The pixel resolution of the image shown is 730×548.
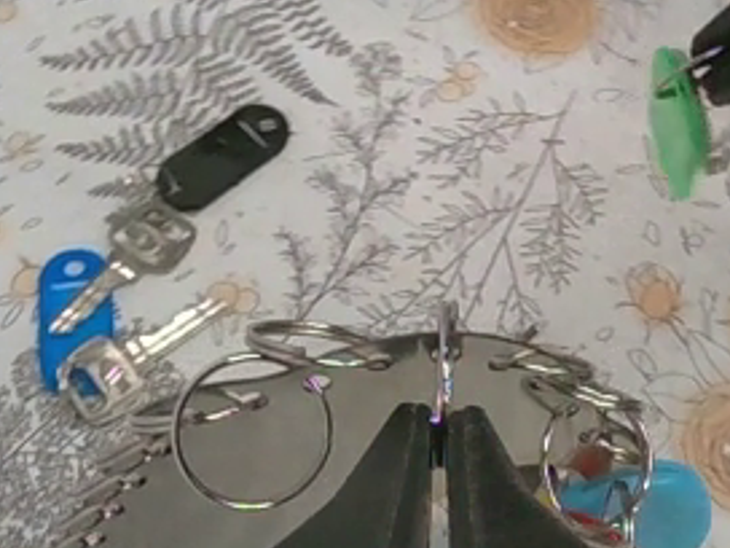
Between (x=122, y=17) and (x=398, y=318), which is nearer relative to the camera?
(x=398, y=318)

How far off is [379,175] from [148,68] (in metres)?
0.09

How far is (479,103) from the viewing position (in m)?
0.35

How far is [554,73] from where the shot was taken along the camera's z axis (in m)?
0.36

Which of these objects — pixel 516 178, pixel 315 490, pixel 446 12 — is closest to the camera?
pixel 315 490

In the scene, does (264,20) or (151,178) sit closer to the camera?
(151,178)

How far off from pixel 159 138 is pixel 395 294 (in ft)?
0.32

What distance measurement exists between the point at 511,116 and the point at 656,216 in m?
0.06

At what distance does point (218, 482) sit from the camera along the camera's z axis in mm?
160

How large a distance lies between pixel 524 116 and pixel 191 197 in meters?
0.11

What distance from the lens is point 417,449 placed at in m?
0.12

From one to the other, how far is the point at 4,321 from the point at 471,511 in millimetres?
250

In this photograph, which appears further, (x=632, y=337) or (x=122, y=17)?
(x=122, y=17)

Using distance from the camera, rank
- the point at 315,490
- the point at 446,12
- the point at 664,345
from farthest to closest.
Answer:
the point at 446,12 > the point at 664,345 > the point at 315,490

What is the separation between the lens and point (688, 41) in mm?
360

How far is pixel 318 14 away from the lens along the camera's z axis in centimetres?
37.1

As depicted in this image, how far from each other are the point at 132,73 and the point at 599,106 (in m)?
0.16

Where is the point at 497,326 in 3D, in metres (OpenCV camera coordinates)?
(0.041, 0.016, 0.315)

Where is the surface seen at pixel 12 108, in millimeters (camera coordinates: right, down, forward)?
(-116, -54, 357)

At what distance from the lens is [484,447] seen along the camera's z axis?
4.86 inches

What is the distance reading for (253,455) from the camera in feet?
0.51

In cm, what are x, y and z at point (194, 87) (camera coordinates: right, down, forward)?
(-5.7, -6.3, 35.9)

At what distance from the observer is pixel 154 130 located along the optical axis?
0.35 metres
